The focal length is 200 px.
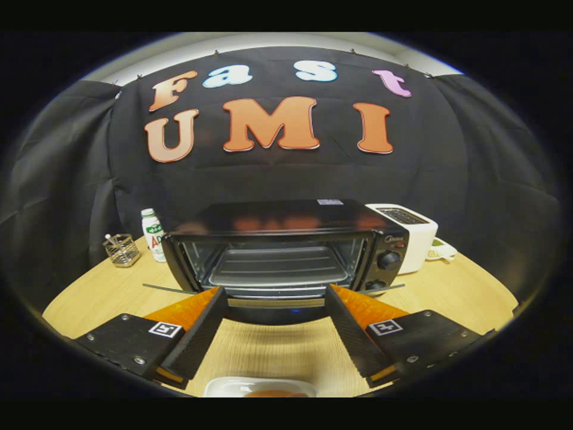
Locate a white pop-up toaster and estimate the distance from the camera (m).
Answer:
[410,226], 0.365 m

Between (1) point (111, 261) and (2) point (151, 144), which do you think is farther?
(2) point (151, 144)

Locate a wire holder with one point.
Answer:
[121,249]

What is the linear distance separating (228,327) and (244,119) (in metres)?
0.757

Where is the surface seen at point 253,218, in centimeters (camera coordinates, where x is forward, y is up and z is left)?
(33.4, -0.8, 5.6)

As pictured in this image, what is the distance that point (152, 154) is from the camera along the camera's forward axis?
27.82 inches

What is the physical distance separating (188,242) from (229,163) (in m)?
0.539

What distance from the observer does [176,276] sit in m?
0.282

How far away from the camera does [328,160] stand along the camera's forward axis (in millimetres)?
703

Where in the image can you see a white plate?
(259, 387)

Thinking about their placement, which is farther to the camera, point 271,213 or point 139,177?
point 139,177

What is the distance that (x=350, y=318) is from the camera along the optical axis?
0.311 ft

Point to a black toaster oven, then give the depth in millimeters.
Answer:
[283, 251], 448 millimeters

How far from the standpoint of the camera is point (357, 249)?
0.289 meters

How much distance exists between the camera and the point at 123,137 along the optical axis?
650mm

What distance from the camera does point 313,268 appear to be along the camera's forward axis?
36.7cm

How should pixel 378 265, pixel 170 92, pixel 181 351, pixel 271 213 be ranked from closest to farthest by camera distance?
pixel 181 351, pixel 378 265, pixel 271 213, pixel 170 92

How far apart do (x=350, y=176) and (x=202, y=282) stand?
651 millimetres

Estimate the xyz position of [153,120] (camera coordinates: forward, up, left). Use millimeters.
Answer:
(647, 524, 610)

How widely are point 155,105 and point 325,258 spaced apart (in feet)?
3.364

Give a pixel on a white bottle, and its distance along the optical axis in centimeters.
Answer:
[153, 234], 45.6 centimeters

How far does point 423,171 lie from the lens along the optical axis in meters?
0.688
